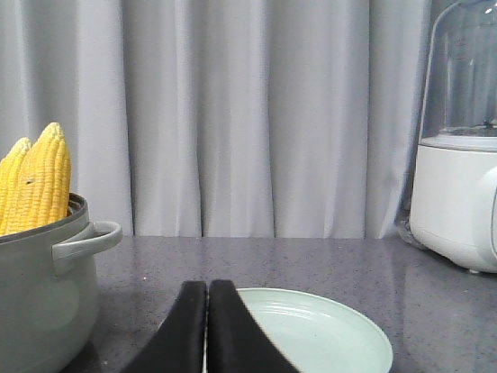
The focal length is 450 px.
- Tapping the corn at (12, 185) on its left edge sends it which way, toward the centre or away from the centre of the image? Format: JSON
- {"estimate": "toward the centre"}
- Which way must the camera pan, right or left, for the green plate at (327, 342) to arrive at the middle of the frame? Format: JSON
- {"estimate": "right"}
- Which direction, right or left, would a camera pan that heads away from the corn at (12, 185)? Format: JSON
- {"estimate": "right"}
